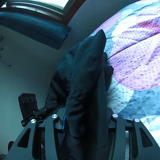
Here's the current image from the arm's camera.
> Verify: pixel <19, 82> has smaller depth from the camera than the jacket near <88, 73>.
Nope.
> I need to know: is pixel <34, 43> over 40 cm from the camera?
Yep.
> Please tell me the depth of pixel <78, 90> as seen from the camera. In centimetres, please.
Approx. 8.7 cm.
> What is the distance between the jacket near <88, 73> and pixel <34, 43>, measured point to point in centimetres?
Approx. 111.4 cm.
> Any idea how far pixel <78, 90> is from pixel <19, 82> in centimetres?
Approx. 128.5 cm.
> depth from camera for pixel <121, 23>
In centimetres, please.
Approx. 16.7 cm.
